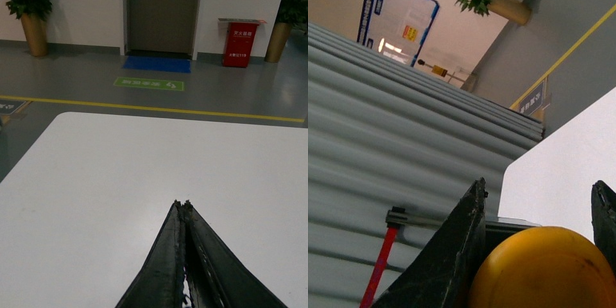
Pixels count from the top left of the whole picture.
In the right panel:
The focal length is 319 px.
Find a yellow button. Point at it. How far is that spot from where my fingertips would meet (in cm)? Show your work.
Where the fingertips would meet: pixel (529, 191), depth: about 10.0 cm
Yellow button: pixel (545, 270), depth: about 7.1 cm
Forward = object depth - fingertip depth = 7.1 - 10.0 = -2.9 cm
Right of the fingertips: about 0.1 cm
Down from the fingertips: about 1.1 cm
Total distance = sqrt(forward^2 + right^2 + down^2) = sqrt((-2.9)^2 + 0.1^2 + 1.1^2) = 3.1 cm
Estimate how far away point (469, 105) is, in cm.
213.5
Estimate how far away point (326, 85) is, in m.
1.746
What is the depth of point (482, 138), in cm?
205.1
